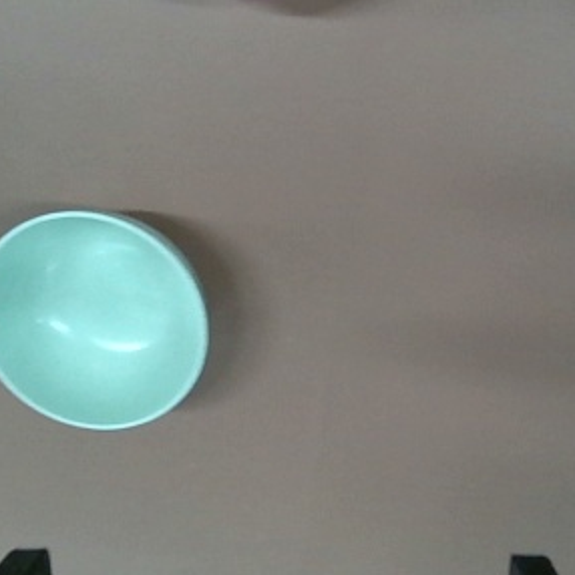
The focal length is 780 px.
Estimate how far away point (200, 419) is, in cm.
52.3
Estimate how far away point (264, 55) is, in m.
0.44
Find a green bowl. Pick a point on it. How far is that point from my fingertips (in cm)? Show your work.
Where the fingertips would meet: at (287, 571), depth ≈ 16.4 cm
Green bowl: at (89, 320), depth ≈ 49.5 cm
Ahead = object depth - fingertip depth = 49.5 - 16.4 = 33.1 cm
Right of the fingertips ≈ -14.8 cm
Down from the fingertips ≈ -3.9 cm
Total distance = sqrt(ahead^2 + right^2 + down^2) = sqrt(33.1^2 + (-14.8)^2 + (-3.9)^2) = 36.5 cm
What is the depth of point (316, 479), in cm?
53.4
